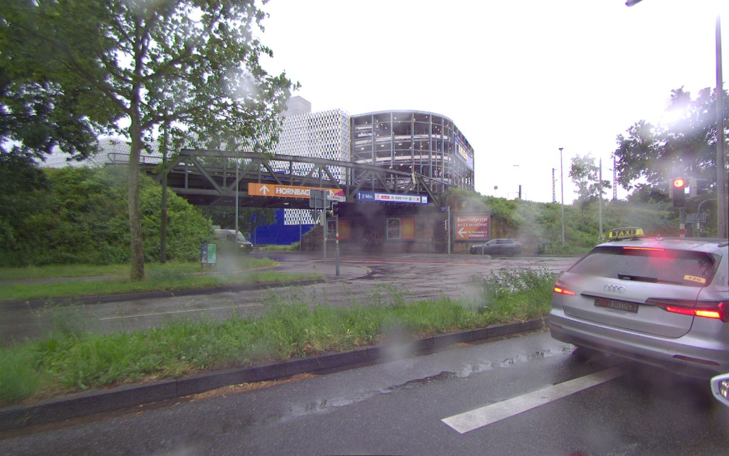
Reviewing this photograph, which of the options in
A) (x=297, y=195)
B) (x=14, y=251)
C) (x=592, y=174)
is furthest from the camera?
(x=592, y=174)

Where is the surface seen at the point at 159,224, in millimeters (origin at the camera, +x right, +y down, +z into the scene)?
(-10950, -325, 19670)

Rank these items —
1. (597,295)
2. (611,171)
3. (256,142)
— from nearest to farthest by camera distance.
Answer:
(597,295)
(256,142)
(611,171)

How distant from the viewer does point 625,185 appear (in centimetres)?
5540

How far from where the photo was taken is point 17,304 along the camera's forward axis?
8.74 m

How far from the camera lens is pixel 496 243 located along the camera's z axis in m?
34.1

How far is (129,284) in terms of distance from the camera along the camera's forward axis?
412 inches

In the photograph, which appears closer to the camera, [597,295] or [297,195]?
[597,295]

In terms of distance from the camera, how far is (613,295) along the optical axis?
3.81 m

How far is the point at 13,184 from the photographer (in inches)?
614

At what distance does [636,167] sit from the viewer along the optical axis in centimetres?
5464

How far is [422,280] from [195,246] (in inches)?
590

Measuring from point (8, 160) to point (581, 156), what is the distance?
52.7 meters

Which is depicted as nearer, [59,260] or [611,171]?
[59,260]

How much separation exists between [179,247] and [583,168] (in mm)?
46767

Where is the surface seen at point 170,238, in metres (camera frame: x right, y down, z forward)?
(-11.60, 0.45, 22.04)

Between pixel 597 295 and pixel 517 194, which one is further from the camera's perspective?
pixel 517 194

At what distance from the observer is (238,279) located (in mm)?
12040

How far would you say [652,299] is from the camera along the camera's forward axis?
3598 mm

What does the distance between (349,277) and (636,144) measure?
5861 cm

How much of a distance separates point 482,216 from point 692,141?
32.3 metres

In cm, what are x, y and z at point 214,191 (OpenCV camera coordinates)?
(-1260, -310, 3090)

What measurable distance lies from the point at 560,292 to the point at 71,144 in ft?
67.7
